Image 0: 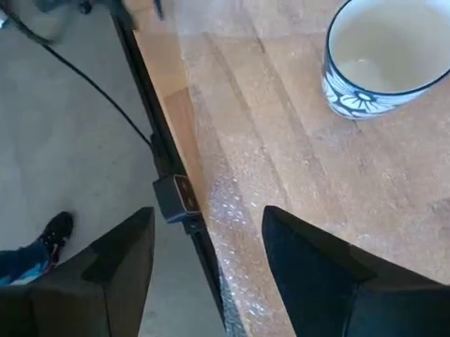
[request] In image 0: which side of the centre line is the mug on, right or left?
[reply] right
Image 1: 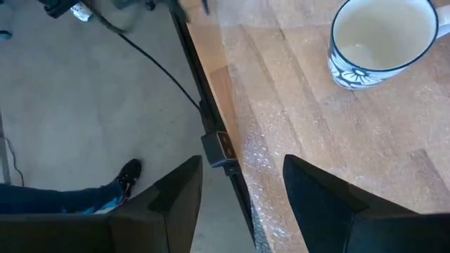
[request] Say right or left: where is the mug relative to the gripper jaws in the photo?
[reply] right
